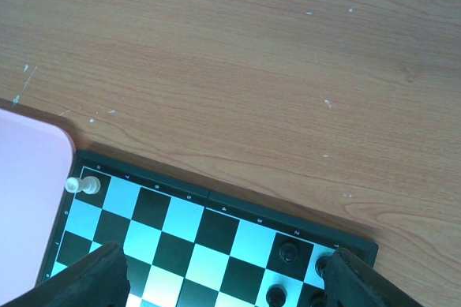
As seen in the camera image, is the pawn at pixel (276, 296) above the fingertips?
No
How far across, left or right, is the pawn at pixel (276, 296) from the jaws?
Right by 0.038 meters
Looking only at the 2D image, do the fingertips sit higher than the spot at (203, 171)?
No
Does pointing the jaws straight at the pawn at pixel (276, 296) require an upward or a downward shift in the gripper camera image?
Down
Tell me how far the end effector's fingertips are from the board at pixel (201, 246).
0.180 meters
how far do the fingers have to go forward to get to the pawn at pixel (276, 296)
0.102 meters
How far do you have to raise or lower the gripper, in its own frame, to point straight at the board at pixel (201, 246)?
Down by 0.117 meters
